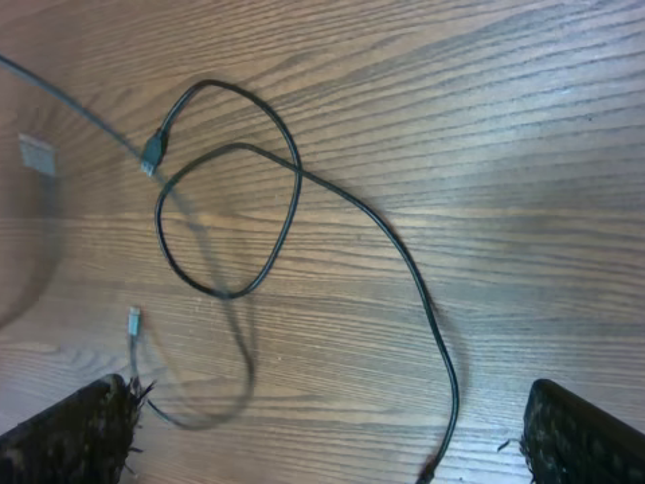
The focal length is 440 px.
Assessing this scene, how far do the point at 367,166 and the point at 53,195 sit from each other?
14.86 inches

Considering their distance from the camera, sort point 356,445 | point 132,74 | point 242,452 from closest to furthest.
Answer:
point 356,445
point 132,74
point 242,452

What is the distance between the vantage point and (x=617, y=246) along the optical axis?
0.853 ft

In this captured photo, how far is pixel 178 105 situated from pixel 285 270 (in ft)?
0.574

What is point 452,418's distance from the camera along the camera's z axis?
12.96 inches

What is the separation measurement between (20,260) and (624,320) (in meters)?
0.633

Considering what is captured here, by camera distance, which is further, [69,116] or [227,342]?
[69,116]

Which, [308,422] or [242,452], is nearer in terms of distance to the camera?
[308,422]

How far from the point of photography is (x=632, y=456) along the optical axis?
0.205ft

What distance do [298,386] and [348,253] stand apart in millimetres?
137

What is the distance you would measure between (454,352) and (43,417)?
0.292 m

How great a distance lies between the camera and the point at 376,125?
313mm

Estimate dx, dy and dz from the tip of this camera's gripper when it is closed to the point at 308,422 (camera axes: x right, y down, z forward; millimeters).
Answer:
(-15, 130, 301)

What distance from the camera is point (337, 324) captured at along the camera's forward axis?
0.361 meters

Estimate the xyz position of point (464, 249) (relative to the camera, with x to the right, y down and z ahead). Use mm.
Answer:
(99, 5, 302)

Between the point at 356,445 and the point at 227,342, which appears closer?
the point at 356,445

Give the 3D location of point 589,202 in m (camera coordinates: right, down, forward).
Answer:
(0.165, -0.024, 0.262)

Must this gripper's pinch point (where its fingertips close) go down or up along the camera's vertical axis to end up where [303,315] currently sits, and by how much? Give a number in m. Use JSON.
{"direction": "down", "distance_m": 0.028}

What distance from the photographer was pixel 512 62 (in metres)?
0.266

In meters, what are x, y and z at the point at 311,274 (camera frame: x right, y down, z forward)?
(-0.009, 0.027, 0.363)

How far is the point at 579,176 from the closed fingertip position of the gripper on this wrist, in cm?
24.0

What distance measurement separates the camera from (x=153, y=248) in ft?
1.444

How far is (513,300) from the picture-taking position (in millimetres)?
294

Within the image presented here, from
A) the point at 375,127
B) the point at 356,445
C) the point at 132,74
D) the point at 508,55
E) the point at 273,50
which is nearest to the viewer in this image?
the point at 508,55

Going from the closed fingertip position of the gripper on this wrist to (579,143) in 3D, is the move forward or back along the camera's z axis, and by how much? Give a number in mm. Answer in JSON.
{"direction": "forward", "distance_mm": 163}

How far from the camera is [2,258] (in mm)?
569

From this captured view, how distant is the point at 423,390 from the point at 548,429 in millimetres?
267
